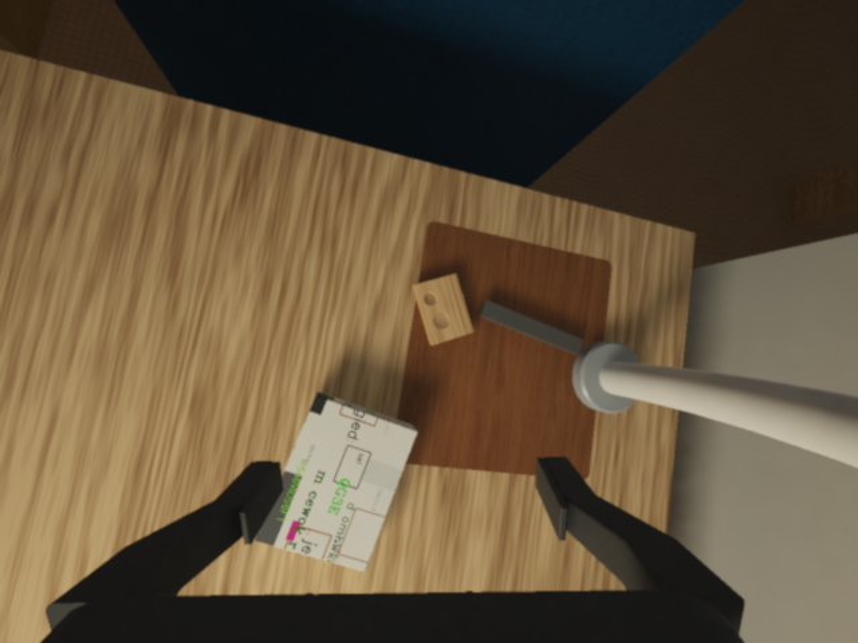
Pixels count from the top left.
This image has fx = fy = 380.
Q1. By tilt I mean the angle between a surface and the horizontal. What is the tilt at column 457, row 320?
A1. About 0°.

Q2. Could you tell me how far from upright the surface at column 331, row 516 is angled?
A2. About 90°.

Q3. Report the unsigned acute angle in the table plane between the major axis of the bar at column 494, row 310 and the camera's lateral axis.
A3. About 20°.

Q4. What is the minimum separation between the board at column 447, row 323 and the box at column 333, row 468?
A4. About 9 centimeters.

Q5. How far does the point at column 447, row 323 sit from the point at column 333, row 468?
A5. About 20 centimeters.

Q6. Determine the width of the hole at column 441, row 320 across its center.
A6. About 2 centimeters.

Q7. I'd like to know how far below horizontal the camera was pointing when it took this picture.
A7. About 77°.

